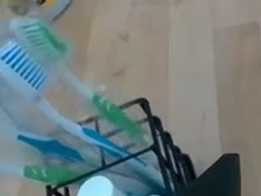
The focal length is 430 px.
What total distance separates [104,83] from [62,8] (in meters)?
0.136

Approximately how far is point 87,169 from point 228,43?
8.35 inches

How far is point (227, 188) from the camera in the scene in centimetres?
8.1

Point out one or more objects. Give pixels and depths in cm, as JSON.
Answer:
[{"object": "caddy", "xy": [157, 149], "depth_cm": 27.4}]

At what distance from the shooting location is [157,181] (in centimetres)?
28.2

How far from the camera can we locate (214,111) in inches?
15.00

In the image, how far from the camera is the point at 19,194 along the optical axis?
41.5 centimetres

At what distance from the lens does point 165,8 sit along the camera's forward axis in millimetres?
483

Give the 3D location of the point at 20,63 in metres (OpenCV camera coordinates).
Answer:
(-0.047, -0.016, 0.210)

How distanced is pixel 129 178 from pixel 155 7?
0.876ft

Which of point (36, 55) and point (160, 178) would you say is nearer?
point (36, 55)

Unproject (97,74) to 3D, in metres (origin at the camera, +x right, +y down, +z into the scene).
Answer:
(-0.031, -0.025, 0.465)

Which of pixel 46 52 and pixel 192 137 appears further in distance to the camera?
pixel 192 137

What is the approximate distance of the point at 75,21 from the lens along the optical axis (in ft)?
1.734

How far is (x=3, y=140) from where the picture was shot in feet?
0.841

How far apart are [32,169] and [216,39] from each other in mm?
237

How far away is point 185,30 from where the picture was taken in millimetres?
454
